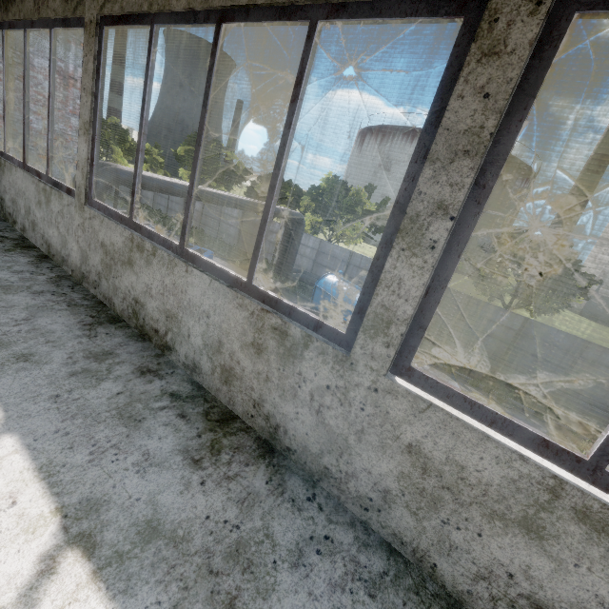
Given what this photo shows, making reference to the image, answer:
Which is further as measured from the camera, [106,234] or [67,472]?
[106,234]

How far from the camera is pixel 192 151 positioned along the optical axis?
104 ft

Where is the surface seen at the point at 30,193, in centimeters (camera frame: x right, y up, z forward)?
(-328, 133, 365)

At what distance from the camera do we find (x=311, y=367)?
170 centimetres

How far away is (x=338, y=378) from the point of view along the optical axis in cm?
161

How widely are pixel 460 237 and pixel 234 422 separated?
67.2 inches

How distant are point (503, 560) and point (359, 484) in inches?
25.7

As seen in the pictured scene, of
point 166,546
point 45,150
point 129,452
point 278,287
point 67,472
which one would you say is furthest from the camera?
point 278,287

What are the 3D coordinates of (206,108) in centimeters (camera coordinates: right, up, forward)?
(-63, 126, 195)

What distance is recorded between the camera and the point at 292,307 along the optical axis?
1.76 m

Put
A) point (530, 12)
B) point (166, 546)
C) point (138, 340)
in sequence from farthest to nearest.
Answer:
point (138, 340)
point (166, 546)
point (530, 12)

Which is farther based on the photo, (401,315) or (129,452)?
(129,452)

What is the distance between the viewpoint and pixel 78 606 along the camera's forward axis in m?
1.03

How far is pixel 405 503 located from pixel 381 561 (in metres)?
0.29

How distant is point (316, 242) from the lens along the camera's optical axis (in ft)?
80.3

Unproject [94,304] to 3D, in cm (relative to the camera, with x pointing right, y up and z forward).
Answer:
(-197, 0, 286)

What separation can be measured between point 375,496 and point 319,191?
86.1ft

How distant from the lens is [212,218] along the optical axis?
30688mm

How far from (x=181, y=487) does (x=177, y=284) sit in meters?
1.36

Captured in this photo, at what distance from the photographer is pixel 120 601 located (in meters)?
1.07

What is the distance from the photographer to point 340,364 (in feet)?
5.24

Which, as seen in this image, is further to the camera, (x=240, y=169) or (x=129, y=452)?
(x=240, y=169)

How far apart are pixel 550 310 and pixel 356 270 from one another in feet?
42.4
